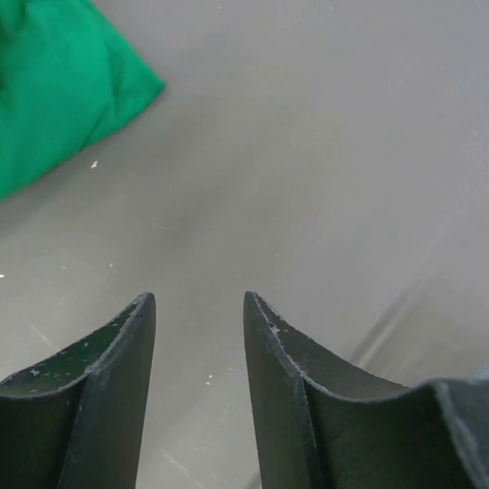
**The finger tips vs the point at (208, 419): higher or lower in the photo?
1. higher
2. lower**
1

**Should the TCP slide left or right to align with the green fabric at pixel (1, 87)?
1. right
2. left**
2

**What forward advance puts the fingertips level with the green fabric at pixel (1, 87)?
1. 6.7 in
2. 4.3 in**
1

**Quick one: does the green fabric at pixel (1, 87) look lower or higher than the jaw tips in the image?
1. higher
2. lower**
1

